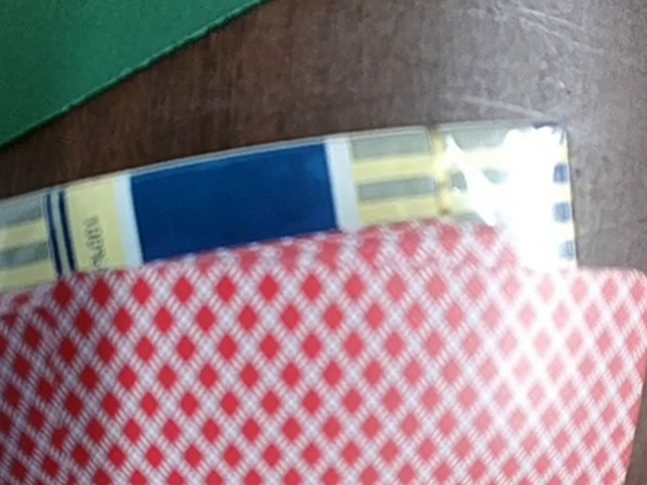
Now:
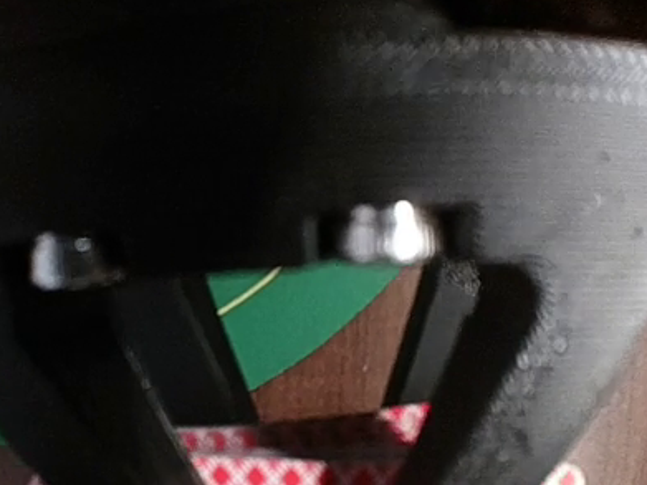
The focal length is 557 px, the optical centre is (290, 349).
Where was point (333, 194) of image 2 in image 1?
out of view
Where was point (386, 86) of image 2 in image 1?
out of view
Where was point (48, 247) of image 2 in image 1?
out of view
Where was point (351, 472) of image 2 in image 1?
moved
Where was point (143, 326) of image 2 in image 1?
out of view
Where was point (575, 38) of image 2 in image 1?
out of view
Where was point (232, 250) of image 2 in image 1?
moved
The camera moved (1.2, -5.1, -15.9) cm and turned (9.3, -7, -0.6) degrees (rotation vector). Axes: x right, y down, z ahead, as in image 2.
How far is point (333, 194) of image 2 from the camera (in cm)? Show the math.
In image 1: out of view, so can't triangulate
Depth ≈ 3.1 cm
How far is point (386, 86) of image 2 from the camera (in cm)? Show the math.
In image 1: out of view, so can't triangulate
Depth ≈ 2.8 cm
